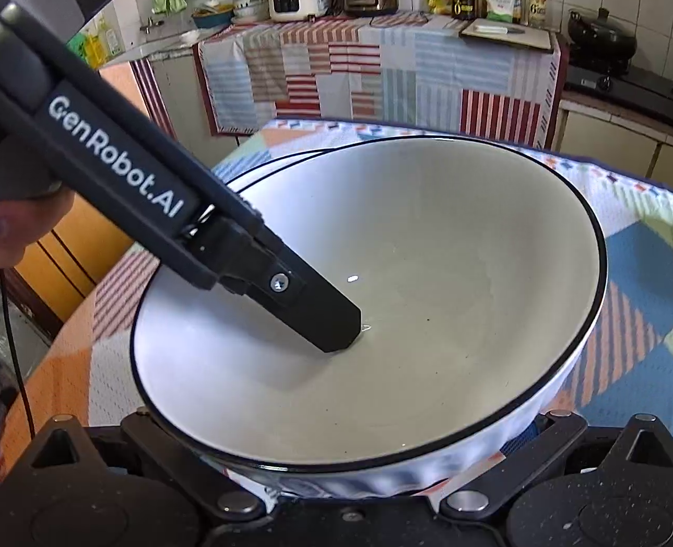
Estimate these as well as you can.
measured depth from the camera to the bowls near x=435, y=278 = 5 inches
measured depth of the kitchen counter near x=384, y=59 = 44 inches
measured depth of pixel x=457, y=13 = 44 inches
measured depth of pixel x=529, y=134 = 42 inches
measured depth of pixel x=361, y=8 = 47 inches
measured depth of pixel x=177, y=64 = 57 inches
